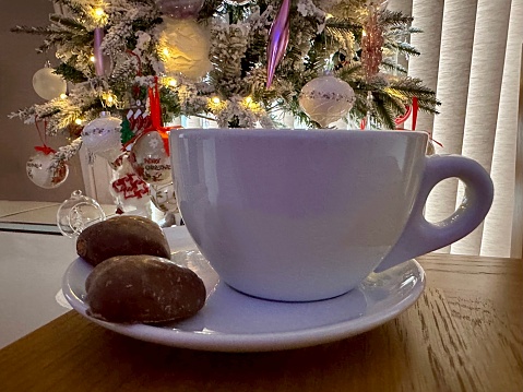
How much distance separates the camera from the large white cup at (315,205) (centimeters)? Reply in plain English.
Answer:
Around 28.7 cm.
Quick question, how long is the large white cup at (315,205) (centimeters)? Reply in plain English.
Answer:
I'd say 14.0 cm.
I'd like the real length of the white saucer at (265,316), please. Report lengths in centimeters. Reply in plain English.
Answer:
I'd put the white saucer at (265,316) at 15.5 cm.
how far apart the white saucer at (265,316) and the large white cup at (315,205)
Report lengths in centimeters. Reply in plain English.
Answer:
Approximately 5.5 cm.
